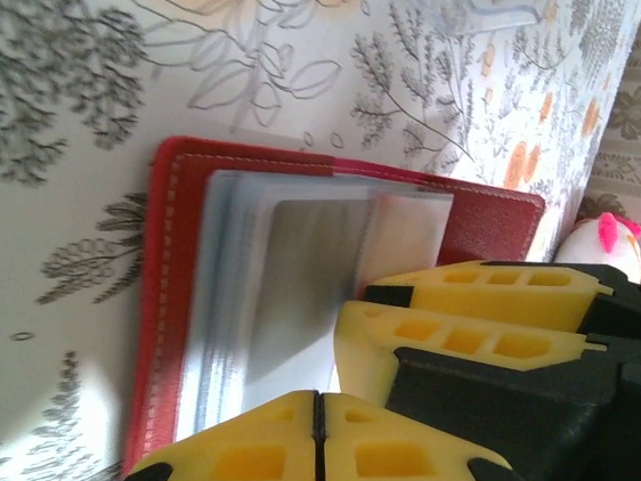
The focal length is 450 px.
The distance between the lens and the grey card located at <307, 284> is 12.0 cm.
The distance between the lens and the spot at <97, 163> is 7.8 cm.
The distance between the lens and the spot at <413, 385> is 9.1 cm.
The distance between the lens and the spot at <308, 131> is 12.1 cm.
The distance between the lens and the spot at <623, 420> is 7.6 cm.
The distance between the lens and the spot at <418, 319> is 10.9 cm.
